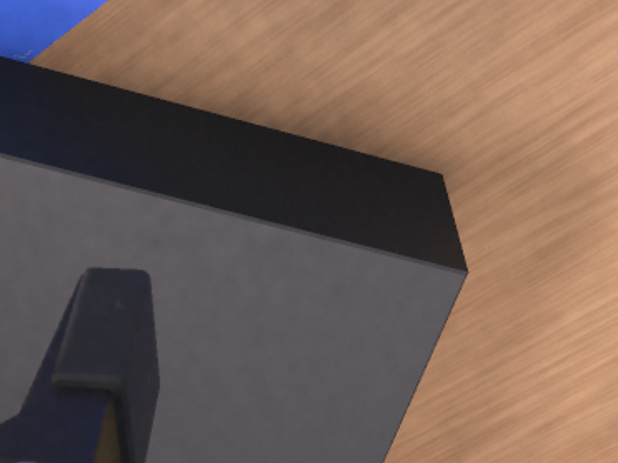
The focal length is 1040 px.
Seen from the camera, the spot at pixel 32,197 lies at a depth of 263mm.
The spot at pixel 377,60 lies at roughly 309mm from the camera.
The depth at the spot at pixel 332,263 is 274mm.
The range from the camera to the spot at pixel 174,0 is 299mm.
The camera sees the spot at pixel 460,452 at a depth of 385mm.
The spot at pixel 194,170 is at a depth of 280mm.
The vector from the spot at pixel 332,263 to the spot at pixel 174,0 has a length of 91mm.
